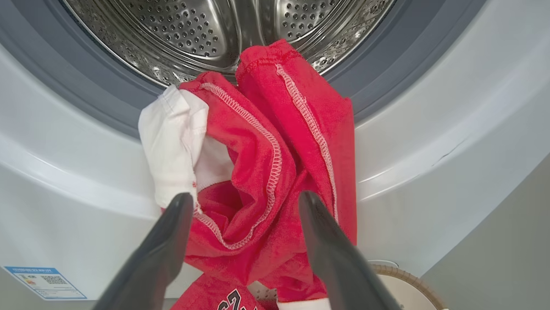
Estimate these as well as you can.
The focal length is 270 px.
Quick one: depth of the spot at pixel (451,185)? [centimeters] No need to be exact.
approximately 27 cm

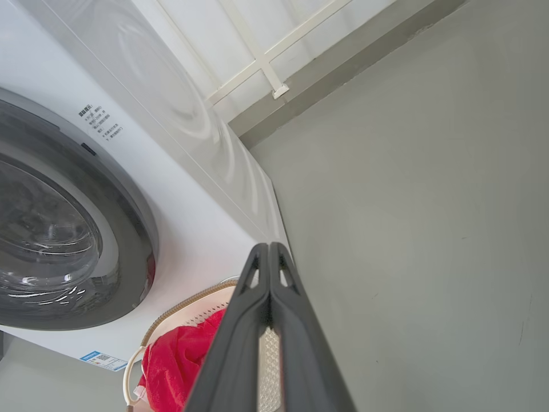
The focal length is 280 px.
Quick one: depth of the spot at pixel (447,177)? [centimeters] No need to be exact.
approximately 63 cm

